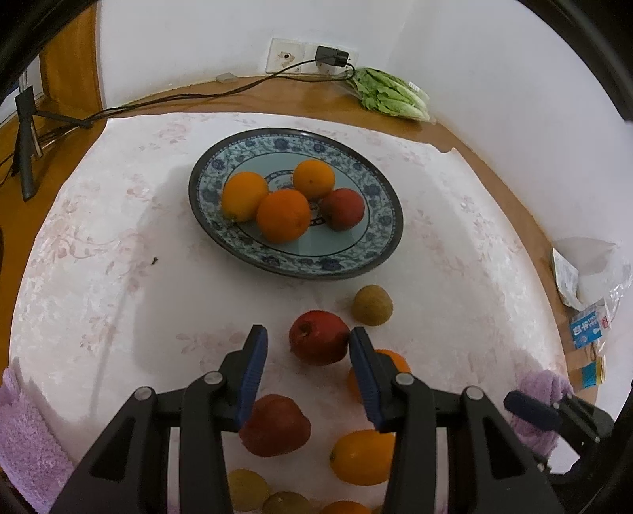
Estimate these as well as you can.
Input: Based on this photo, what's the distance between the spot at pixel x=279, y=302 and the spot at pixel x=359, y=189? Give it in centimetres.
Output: About 13.7 centimetres
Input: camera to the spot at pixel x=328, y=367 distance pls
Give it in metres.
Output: About 0.136 metres
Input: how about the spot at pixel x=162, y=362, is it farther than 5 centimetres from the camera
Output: Yes
